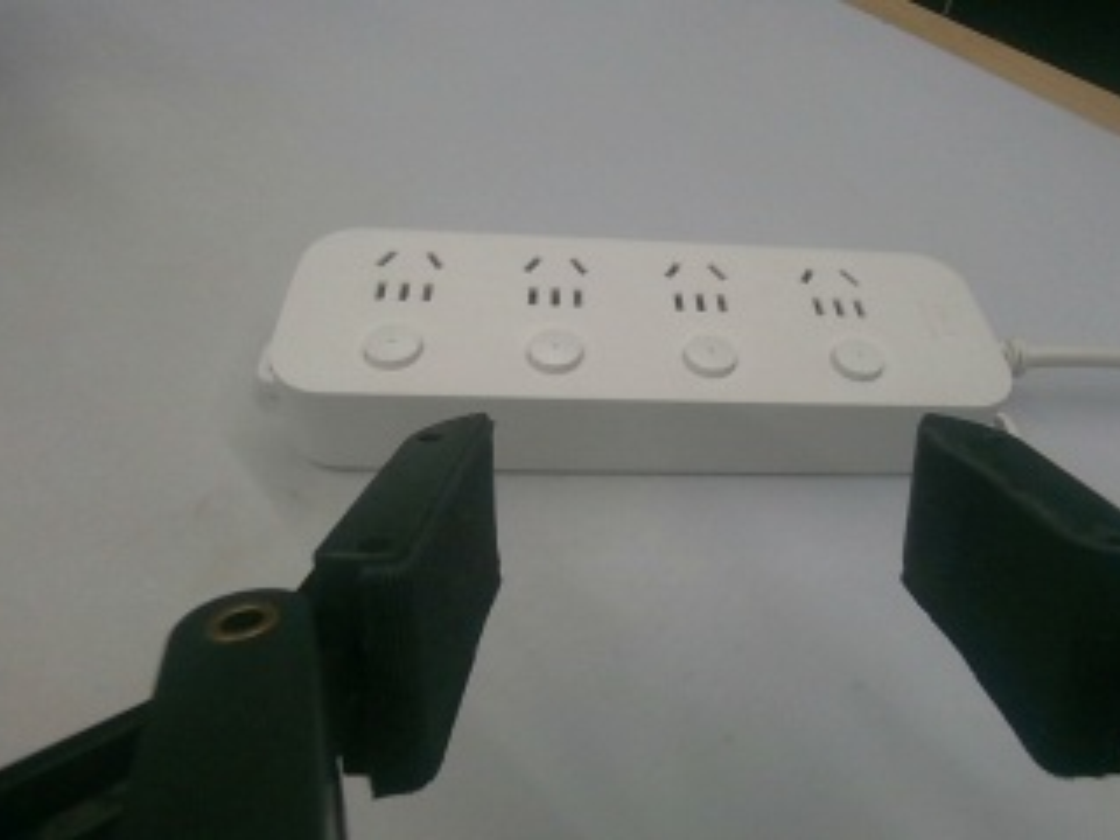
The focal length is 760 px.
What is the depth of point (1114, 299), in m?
0.295
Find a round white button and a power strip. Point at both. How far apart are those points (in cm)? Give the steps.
Round white button: pixel (708, 355), depth ~ 20.4 cm
Power strip: pixel (652, 358), depth ~ 20.3 cm
Gap across the image ~ 1.5 cm
Depth gap = 20.4 - 20.3 = 0.1 cm
Straight-line distance = sqrt(gap across the image**2 + depth gap**2) = sqrt(1.5**2 + 0.1**2) = 1.5 cm
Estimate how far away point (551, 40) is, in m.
0.390
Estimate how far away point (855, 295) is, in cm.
22.9
